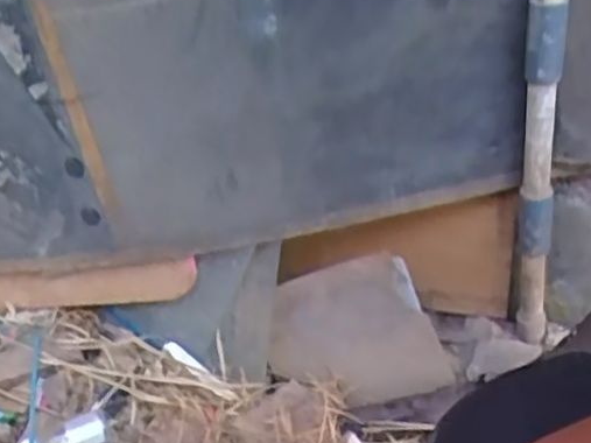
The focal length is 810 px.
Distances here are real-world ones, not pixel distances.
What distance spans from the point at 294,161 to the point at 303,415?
28.0 centimetres

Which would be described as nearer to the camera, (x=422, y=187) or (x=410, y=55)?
(x=410, y=55)

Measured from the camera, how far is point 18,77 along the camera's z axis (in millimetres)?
915

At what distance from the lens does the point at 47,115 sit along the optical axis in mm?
918

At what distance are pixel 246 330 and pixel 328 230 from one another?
16.6 cm

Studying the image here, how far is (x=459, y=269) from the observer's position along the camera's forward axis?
0.958m

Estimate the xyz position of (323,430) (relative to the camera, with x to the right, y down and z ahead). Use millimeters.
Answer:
(30, 221, 857)

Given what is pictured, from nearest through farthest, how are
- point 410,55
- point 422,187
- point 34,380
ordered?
point 410,55 < point 422,187 < point 34,380

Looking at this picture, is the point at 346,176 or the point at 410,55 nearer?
the point at 410,55

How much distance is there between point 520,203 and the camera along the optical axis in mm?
896

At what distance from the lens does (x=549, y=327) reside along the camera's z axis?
0.942 m

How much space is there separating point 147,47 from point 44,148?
185mm

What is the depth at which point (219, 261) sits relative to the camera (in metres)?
0.940

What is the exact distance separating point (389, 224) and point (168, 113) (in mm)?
275

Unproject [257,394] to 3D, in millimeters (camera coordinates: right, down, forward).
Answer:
(-44, 199, 931)

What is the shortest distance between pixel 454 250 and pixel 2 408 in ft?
1.862

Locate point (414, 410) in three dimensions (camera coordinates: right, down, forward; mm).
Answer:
(127, 202, 866)

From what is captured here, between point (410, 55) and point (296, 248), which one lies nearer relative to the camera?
point (410, 55)

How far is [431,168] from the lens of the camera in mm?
865

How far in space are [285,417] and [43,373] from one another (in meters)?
0.309

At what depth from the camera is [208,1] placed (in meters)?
0.824

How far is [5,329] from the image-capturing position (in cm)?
105.7

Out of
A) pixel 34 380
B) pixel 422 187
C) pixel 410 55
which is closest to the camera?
pixel 410 55
